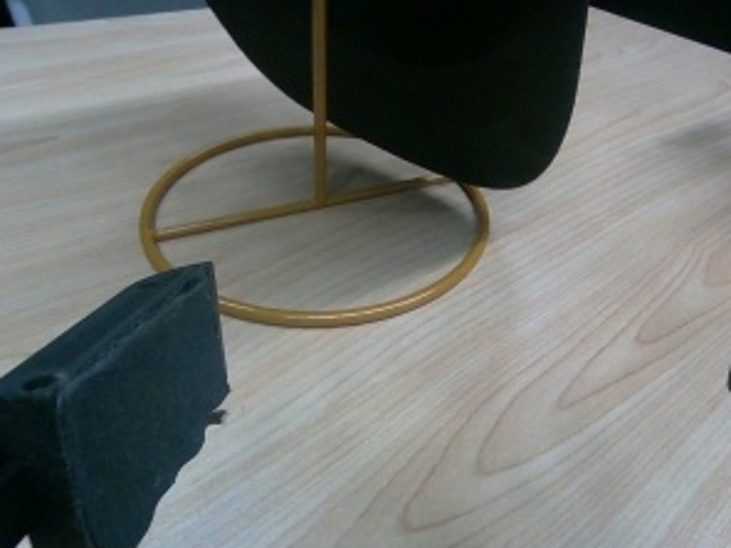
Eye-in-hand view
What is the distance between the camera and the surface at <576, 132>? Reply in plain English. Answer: Relative to the camera, the surface at <576, 132> sits at a depth of 33.6 centimetres.
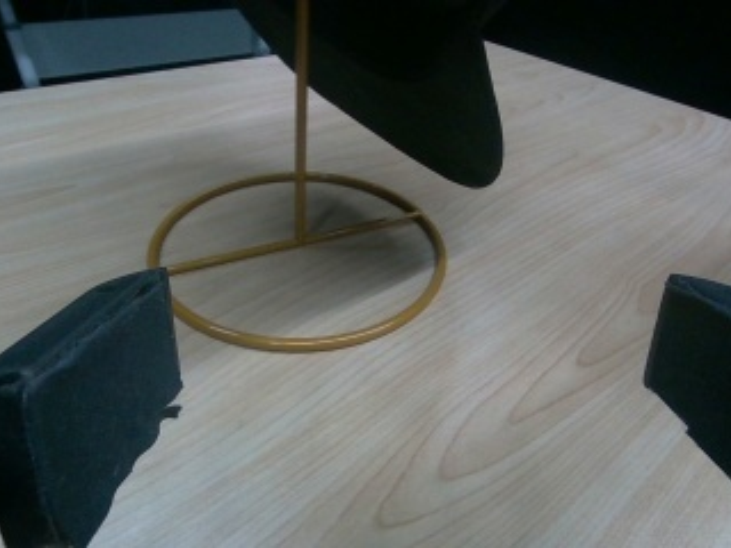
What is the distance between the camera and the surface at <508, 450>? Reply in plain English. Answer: Relative to the camera, the surface at <508, 450> sits at a depth of 18.1 centimetres.
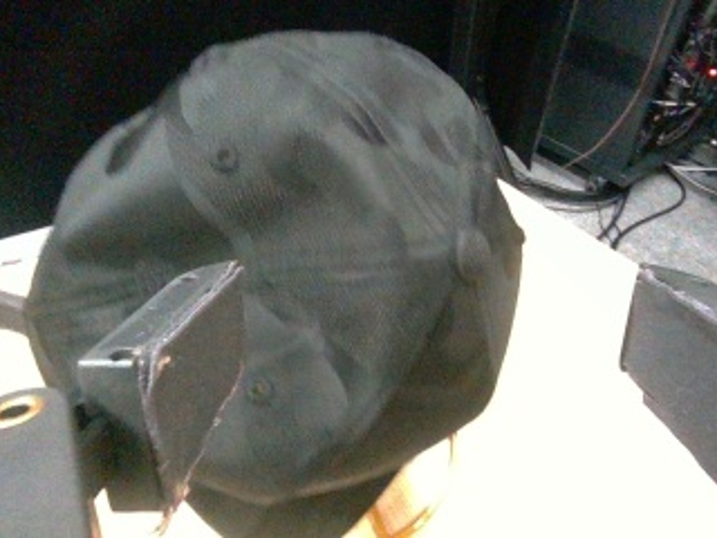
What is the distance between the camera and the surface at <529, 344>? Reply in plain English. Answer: Relative to the camera, the surface at <529, 344> sits at a depth of 39.2 centimetres.
